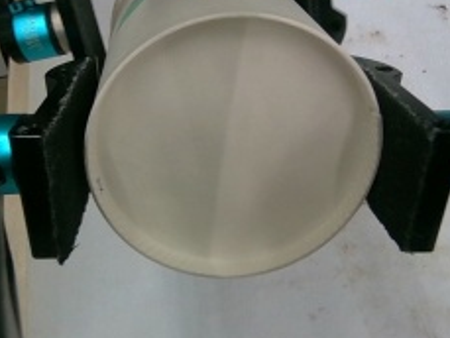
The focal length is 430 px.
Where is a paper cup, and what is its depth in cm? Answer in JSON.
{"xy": [234, 126], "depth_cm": 8.1}
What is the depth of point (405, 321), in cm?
17.7
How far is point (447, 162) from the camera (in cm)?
7.2
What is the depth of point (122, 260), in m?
0.194
